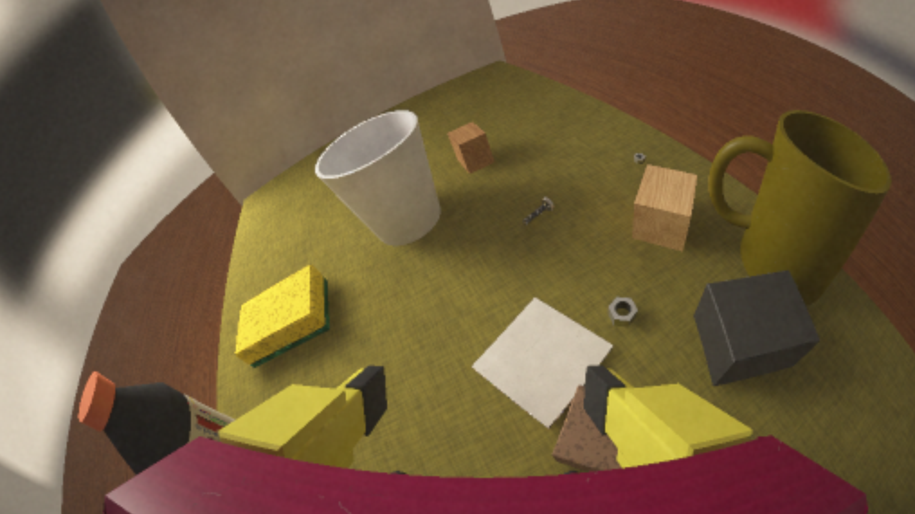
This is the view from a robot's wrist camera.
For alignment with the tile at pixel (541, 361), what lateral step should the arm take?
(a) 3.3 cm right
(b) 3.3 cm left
a
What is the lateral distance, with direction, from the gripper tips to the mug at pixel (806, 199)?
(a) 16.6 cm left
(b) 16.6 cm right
b
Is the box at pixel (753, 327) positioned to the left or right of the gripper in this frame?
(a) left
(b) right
b
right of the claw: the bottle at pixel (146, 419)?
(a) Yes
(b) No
b
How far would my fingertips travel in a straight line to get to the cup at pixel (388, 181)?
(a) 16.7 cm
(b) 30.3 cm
a
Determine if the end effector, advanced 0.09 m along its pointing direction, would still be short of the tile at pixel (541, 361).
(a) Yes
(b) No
b
